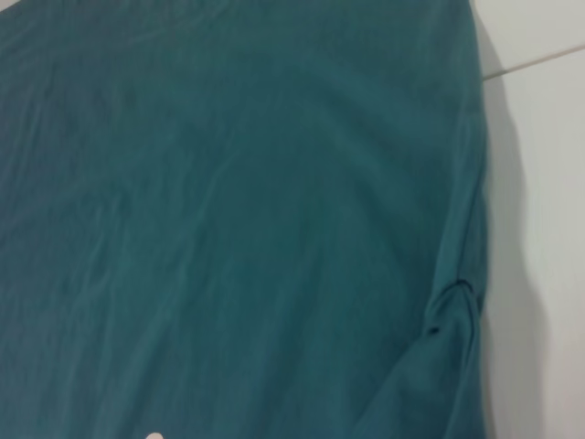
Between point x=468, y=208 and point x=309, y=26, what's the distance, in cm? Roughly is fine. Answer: 19 centimetres
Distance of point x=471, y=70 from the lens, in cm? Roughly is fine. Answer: 30 centimetres
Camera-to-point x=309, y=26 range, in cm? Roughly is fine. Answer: 37 centimetres
